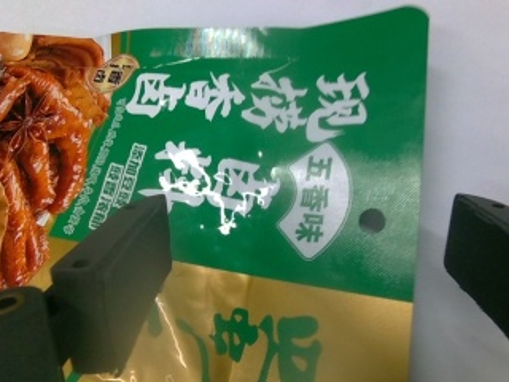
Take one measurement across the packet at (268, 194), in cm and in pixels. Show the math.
Actual size: about 12.8 cm
Edges: (75, 194), (419, 194)
Size in the image = 419 - 75 = 344 px
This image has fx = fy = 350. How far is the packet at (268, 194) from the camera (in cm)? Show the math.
Depth = focal length * actual size / size in the image = 350 * 12.8 / 344 = 13.0 cm
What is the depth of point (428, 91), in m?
0.139
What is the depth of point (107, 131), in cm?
14.7
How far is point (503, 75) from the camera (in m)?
0.136
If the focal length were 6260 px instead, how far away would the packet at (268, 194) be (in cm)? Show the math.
Depth = focal length * actual size / size in the image = 6260 * 12.8 / 344 = 232.9 cm
